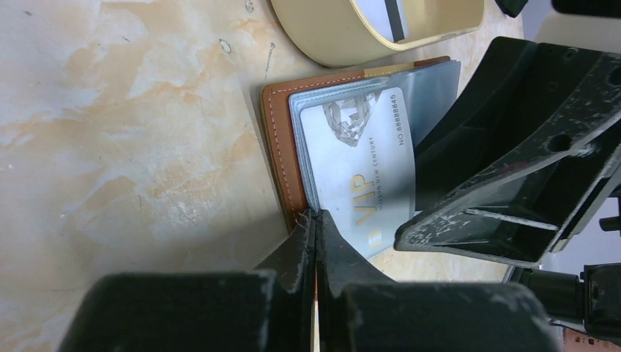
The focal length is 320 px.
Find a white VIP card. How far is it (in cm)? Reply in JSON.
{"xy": [357, 127], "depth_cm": 15.0}
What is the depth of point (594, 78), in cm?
13.3
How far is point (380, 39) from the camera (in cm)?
12.6
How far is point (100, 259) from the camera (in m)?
0.093
